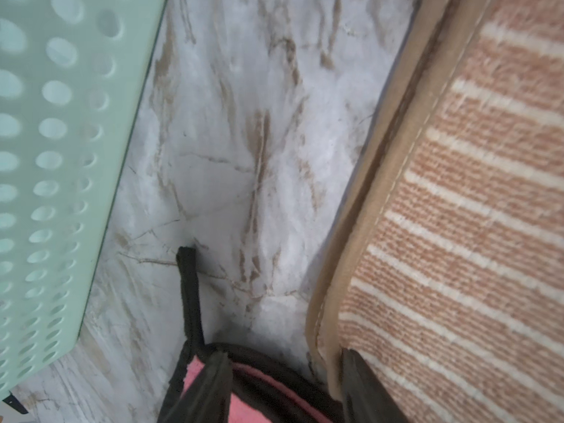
Along the viewing direction, how far away is the pink cloth at [255, 418]?
A. 0.216 m B. 0.030 m C. 0.058 m D. 0.112 m
D
How far apart, point to point, are the surface at [378, 343] and the pink cloth at [255, 418]?
A. 0.067 m B. 0.037 m
A
Is the surface at [535, 64] at a shallower depth than the surface at [279, 264]?
A. No B. Yes
B
Checking: how far is the surface at [313, 151] from my camera right now?
A. 0.098 m B. 0.209 m
A
Estimate the distance between the camera and the surface at [378, 343].
A. 0.047 m B. 0.099 m C. 0.211 m D. 0.022 m
B
In this picture, how far from the camera is the surface at [216, 51]?
A. 0.027 m B. 0.108 m C. 0.068 m D. 0.043 m
B
depth from camera for the surface at [503, 290]
A. 0.077 m B. 0.148 m C. 0.282 m D. 0.538 m
A
